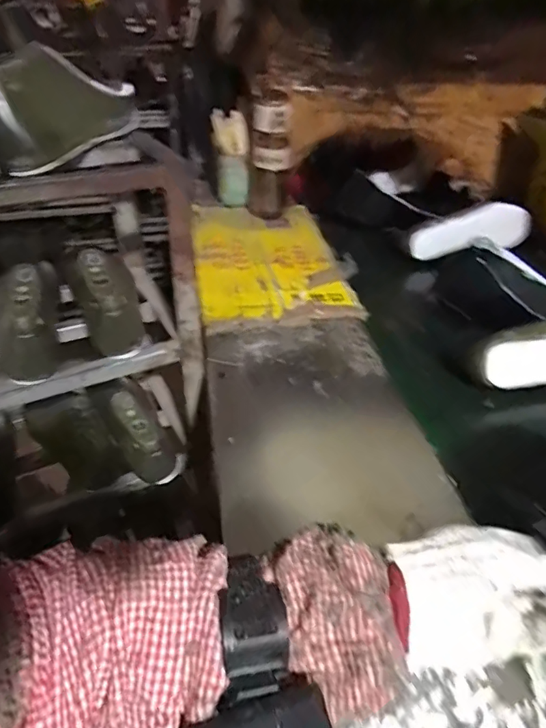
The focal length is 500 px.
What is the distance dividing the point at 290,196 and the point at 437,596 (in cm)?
85.0

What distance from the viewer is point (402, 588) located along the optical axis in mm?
287

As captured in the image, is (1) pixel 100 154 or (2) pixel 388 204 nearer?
(1) pixel 100 154

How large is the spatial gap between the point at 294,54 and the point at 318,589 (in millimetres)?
947

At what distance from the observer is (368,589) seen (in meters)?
0.269

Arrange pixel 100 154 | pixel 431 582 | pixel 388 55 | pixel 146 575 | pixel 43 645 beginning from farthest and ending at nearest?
pixel 388 55 → pixel 100 154 → pixel 431 582 → pixel 146 575 → pixel 43 645

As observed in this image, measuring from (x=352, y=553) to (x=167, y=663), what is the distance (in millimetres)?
111

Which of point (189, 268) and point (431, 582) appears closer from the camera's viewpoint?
point (431, 582)

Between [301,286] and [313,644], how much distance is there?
1.892 feet

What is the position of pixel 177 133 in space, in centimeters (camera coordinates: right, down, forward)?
(-32.9, -79.7, 172.9)

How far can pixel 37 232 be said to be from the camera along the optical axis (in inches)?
63.02

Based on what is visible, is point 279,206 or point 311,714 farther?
point 279,206

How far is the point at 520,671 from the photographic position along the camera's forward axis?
0.345 m

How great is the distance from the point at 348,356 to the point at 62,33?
4.773 feet

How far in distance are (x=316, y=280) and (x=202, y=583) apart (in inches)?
23.59

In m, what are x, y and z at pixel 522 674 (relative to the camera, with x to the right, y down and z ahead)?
(0.171, 0.213, 0.344)

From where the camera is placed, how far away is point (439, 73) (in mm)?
1002

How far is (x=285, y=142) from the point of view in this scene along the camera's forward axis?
0.933 m

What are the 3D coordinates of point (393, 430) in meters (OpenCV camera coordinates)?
(0.149, 0.081, 0.618)

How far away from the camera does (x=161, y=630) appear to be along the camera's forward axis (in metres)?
0.249

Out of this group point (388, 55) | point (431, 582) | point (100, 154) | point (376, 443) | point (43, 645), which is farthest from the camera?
point (388, 55)

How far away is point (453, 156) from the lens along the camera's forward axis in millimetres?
1048

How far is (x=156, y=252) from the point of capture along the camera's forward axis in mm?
798
